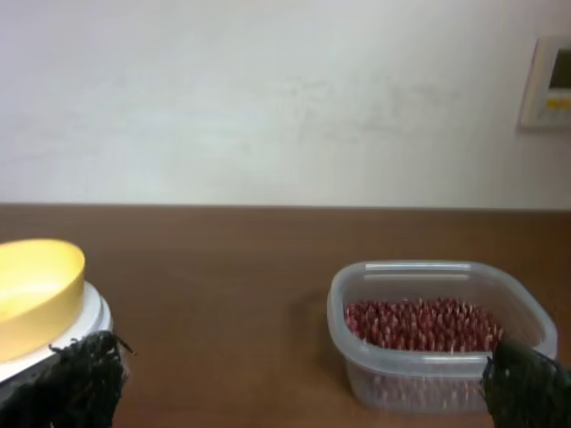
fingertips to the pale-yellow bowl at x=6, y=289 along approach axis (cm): 21.2
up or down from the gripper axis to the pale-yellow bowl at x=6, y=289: down
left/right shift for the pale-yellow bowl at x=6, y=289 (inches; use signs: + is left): 10.8
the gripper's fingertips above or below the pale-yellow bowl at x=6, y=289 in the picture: below
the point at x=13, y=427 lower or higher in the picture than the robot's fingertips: lower
